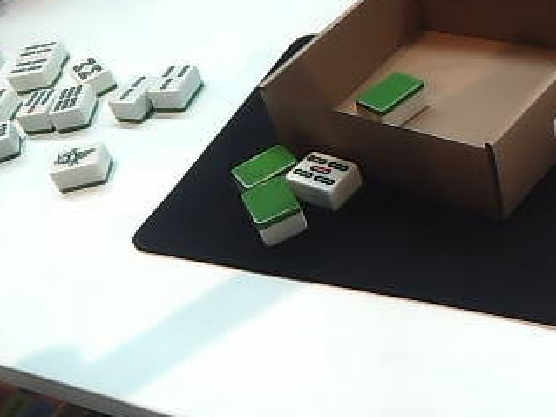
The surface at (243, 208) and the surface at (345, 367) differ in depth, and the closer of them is the surface at (345, 367).
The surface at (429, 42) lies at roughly 67.7 cm from the camera.
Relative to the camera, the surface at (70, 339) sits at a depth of 53.9 cm.
